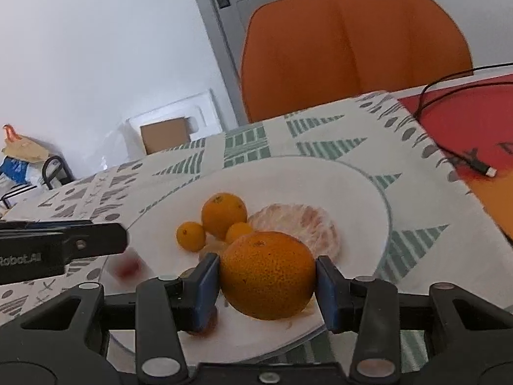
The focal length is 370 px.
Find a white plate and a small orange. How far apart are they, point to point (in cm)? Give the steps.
White plate: pixel (331, 185), depth ≈ 27.2 cm
Small orange: pixel (224, 210), depth ≈ 28.1 cm
Offset in the image plane ≈ 8.3 cm
Depth offset = 28.1 - 27.2 = 0.9 cm
Total distance = √(offset in the image plane² + depth offset²) = √(8.3² + 0.9²) = 8.3 cm
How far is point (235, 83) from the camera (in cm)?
167.7
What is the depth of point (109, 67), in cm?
160.9
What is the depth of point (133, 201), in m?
0.411
